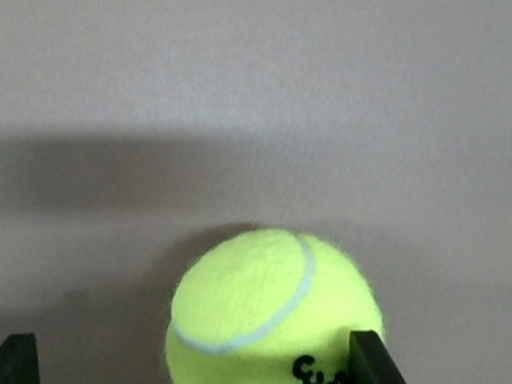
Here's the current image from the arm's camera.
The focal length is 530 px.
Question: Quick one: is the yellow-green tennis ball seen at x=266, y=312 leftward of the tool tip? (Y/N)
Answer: N

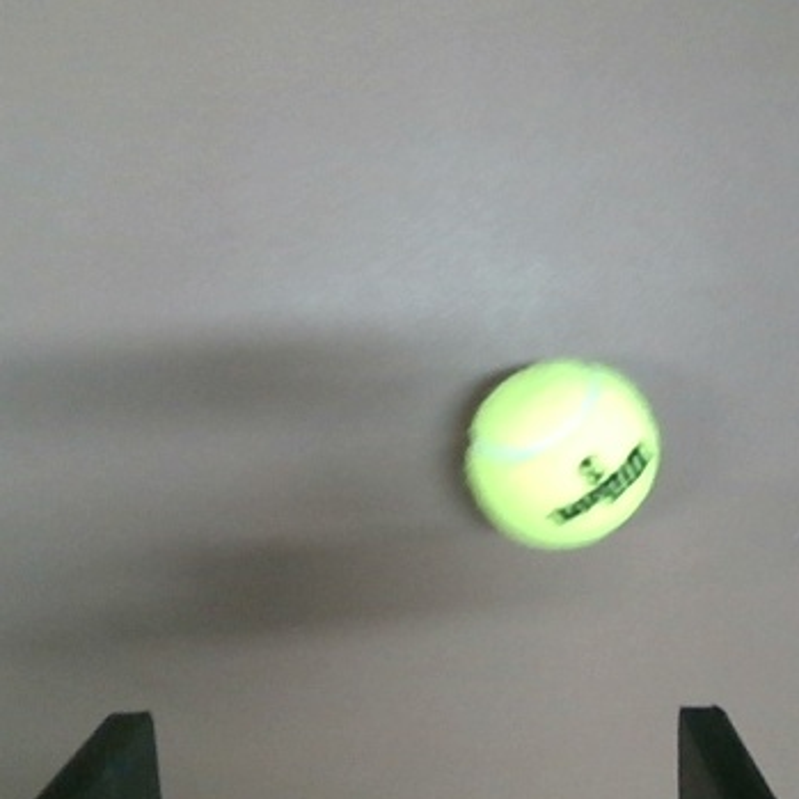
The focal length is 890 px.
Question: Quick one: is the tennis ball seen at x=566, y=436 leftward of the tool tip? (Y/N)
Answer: N

